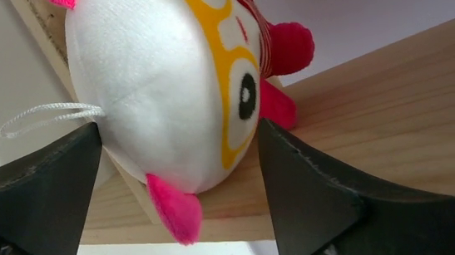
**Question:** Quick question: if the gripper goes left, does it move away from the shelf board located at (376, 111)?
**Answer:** Yes.

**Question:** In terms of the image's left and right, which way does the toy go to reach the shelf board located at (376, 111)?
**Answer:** Right.

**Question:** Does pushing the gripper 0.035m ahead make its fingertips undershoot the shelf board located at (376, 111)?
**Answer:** No.

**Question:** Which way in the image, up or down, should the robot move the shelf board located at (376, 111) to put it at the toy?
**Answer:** Up.

